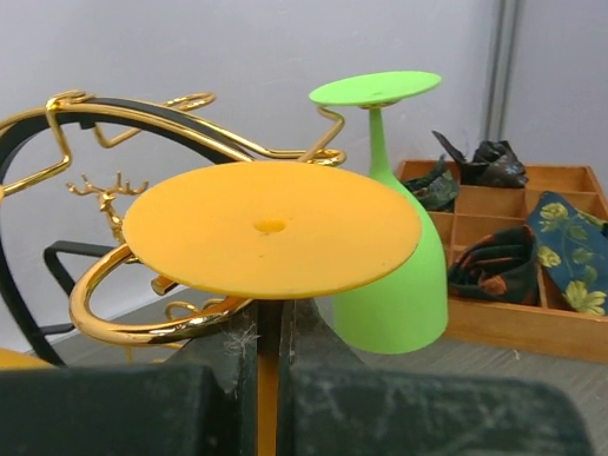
<question>How far from the camera would you say point x=573, y=37 is?</question>
<answer>Roughly 26.5 inches.</answer>
<question>How far from the camera would you say point x=231, y=260 is?</question>
<answer>I'd say 4.0 inches.</answer>
<question>What's the range from the camera to point x=51, y=106?</question>
<answer>About 8.5 inches.</answer>
<question>Give me the depth of point x=602, y=53.</question>
<answer>Somewhere near 25.6 inches.</answer>
<question>Which is closer to the camera if you compare point x=26, y=166 and point x=129, y=304?</question>
<answer>Point x=26, y=166, it seems.</answer>
<question>What is the direct line distance between point x=51, y=106 and point x=231, y=260?</question>
<answer>~6.6 inches</answer>
